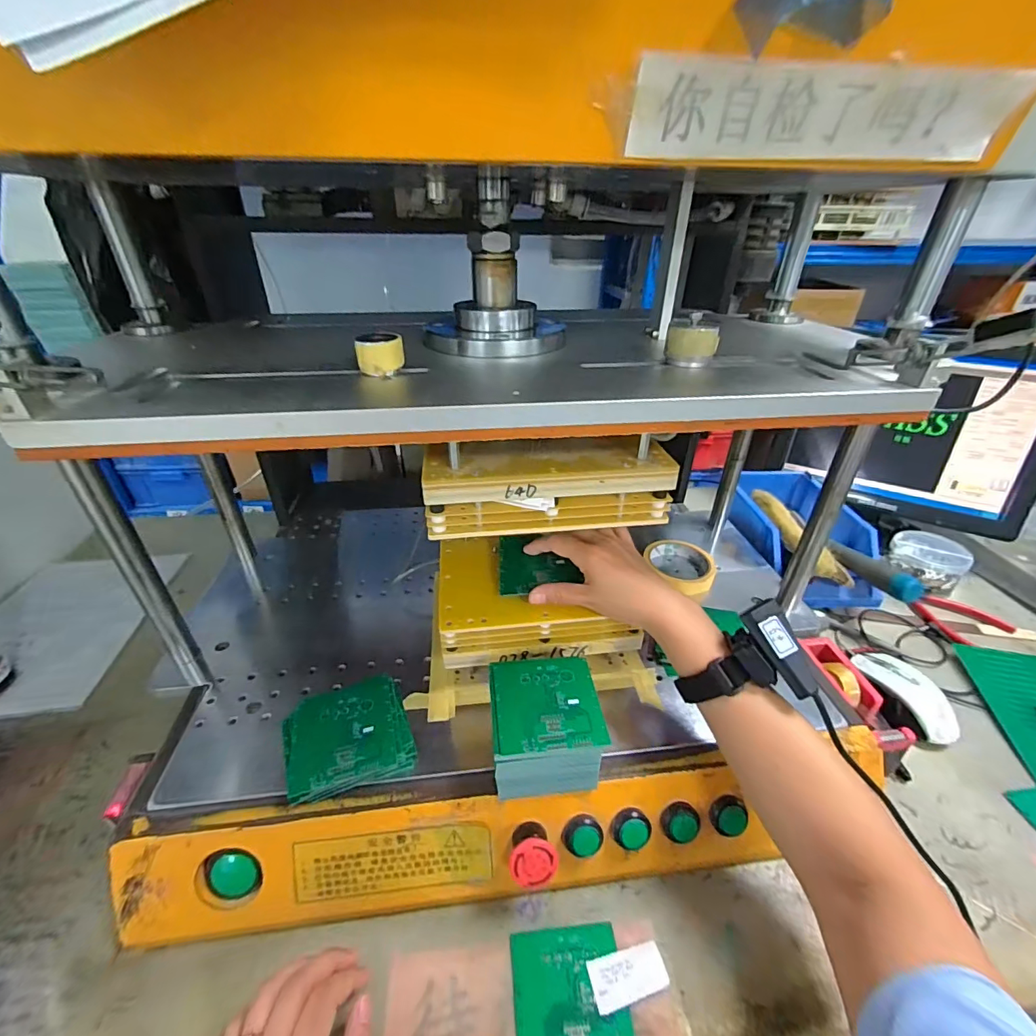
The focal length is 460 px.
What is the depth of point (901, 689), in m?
0.52
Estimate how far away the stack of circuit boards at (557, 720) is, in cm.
39.1
